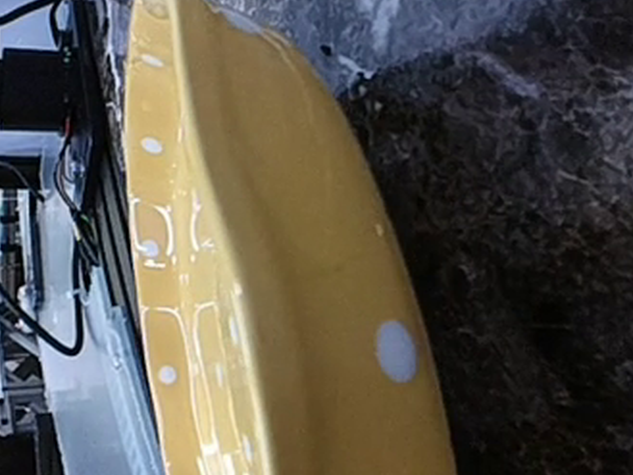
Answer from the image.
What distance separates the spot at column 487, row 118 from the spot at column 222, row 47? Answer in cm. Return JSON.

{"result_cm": 5.3}

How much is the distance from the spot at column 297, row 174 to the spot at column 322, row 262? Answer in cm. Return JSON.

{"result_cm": 1.2}

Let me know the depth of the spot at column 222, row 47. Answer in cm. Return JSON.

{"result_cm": 8.2}

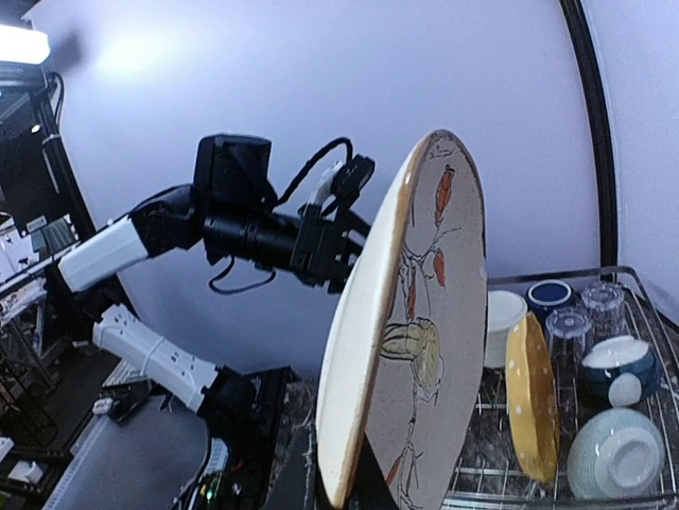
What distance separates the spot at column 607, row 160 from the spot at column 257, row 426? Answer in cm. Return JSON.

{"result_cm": 79.3}

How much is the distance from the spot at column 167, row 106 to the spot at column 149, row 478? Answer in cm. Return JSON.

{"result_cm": 65.2}

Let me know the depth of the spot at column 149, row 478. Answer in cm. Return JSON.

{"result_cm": 50.5}

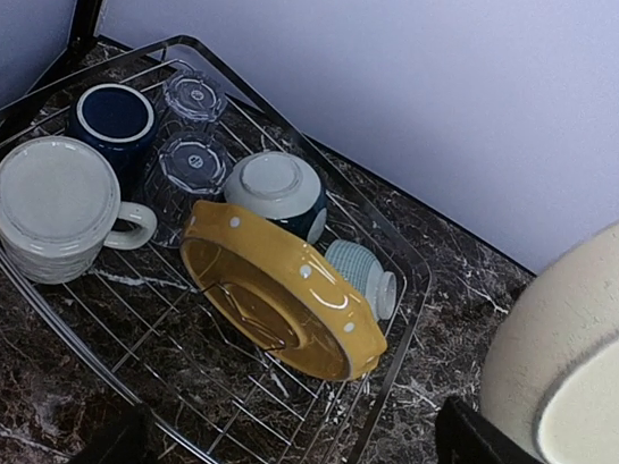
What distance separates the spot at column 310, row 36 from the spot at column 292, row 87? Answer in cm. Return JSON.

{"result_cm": 9.0}

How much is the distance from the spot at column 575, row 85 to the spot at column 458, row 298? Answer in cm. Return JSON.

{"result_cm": 41.2}

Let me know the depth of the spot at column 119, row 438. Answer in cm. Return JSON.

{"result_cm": 7.1}

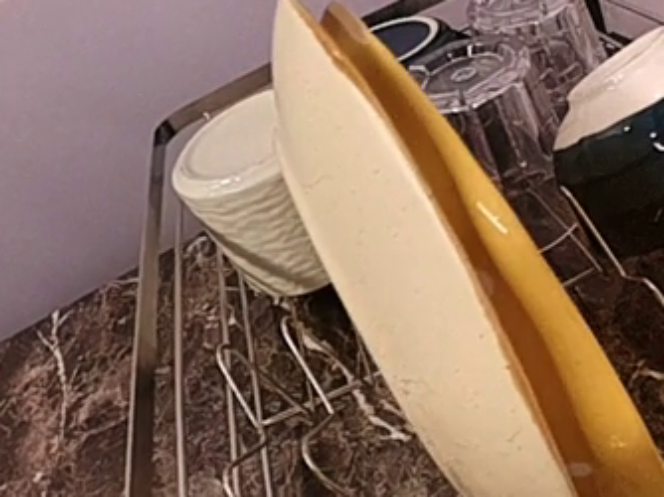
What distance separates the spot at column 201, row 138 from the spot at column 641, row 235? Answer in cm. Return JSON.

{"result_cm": 24.8}

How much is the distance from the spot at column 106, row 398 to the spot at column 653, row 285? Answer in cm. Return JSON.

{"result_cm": 33.7}

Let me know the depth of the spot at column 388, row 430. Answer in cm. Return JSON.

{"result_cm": 31.8}

